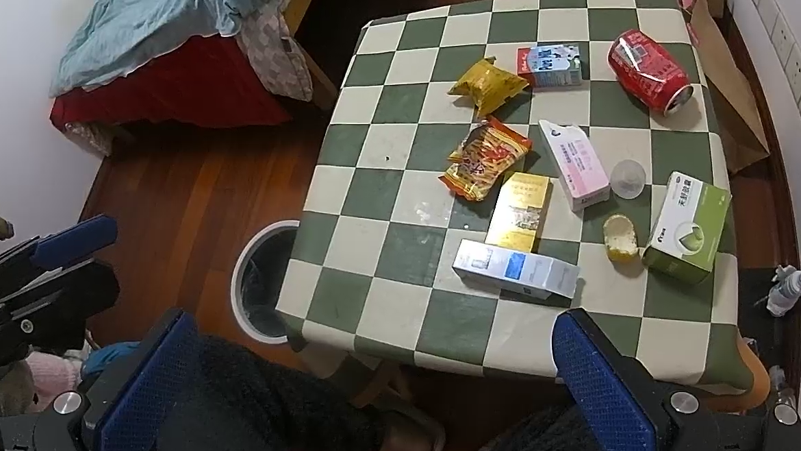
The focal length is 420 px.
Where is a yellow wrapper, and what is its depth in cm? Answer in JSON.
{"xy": [486, 85], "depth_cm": 50.3}
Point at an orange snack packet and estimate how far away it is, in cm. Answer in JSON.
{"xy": [482, 160], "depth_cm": 49.2}
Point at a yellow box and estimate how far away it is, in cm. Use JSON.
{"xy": [518, 213], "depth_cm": 44.8}
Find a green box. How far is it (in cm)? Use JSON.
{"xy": [688, 229], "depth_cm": 31.1}
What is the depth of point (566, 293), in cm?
37.5
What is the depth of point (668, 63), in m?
0.390
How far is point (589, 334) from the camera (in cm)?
9.1
